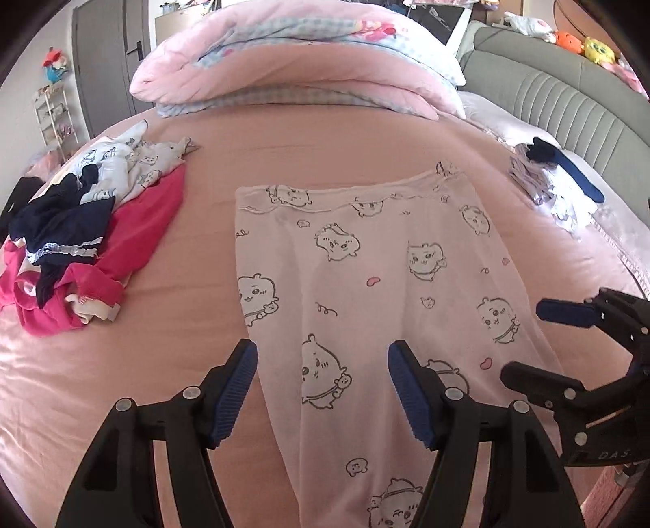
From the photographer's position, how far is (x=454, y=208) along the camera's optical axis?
22.3cm

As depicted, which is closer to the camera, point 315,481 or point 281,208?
point 315,481

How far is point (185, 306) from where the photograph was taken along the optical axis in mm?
163

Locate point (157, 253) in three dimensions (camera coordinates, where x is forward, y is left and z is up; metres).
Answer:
(0.196, 0.154, 0.023)

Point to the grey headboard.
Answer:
(569,109)

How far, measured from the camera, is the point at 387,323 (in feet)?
0.51

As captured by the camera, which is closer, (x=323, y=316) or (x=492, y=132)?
(x=323, y=316)

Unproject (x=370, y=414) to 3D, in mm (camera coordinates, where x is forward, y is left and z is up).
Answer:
(119, -26, -74)

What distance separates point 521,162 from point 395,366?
48.8 centimetres

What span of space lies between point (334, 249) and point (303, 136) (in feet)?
0.95

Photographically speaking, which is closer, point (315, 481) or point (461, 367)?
point (315, 481)

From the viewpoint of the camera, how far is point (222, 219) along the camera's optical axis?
0.23m

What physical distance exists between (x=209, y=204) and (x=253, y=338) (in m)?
0.17

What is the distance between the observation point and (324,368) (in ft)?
0.45

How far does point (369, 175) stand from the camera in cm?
29.1

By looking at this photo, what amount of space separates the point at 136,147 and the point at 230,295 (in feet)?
1.30

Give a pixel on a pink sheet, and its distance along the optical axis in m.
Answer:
(325, 142), 0.358 m

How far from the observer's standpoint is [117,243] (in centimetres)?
16.8

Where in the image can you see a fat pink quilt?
[293,61]

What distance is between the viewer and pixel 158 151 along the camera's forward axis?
0.29 meters
